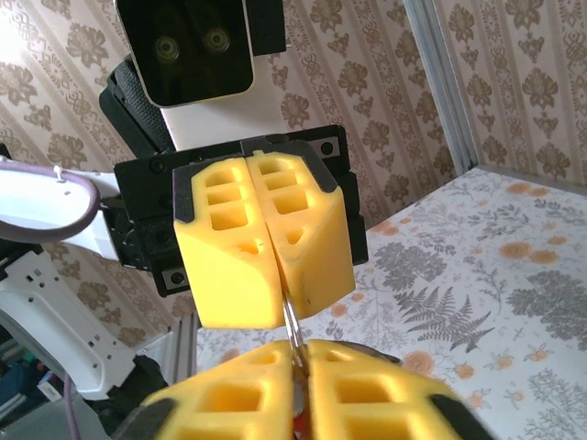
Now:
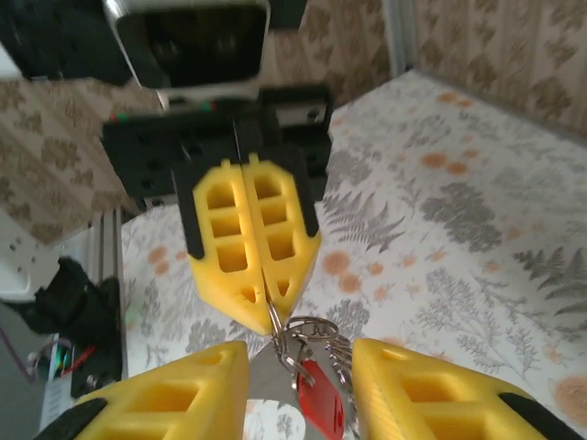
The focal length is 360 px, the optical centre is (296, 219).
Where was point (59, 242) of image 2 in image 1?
[142, 346]
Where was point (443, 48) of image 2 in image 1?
[505, 143]
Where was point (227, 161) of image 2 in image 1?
moved
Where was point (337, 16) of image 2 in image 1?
[395, 127]
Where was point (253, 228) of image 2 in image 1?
moved
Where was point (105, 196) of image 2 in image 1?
[185, 301]
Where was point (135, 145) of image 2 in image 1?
moved
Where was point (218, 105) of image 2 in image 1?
moved
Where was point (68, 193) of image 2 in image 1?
[153, 298]
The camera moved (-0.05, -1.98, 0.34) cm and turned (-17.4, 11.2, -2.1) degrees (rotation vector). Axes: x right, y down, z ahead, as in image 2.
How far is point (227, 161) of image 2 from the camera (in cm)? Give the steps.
In image 1: it moved, so can't triangulate
Estimated depth ~ 13.8 cm
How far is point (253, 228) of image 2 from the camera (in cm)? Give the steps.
In image 1: it moved, so can't triangulate
Estimated depth ~ 13.3 cm
